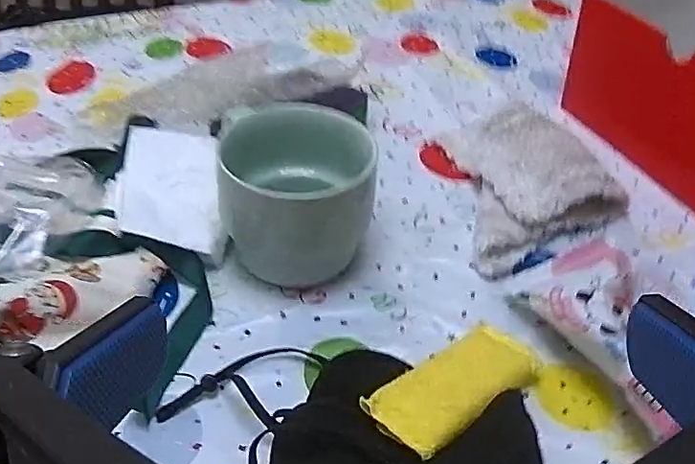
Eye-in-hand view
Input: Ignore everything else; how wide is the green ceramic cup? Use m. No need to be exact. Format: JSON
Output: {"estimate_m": 0.08}
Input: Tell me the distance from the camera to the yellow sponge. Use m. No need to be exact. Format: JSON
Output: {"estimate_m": 0.32}
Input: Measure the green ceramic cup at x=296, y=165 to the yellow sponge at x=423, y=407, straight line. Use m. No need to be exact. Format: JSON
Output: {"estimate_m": 0.18}
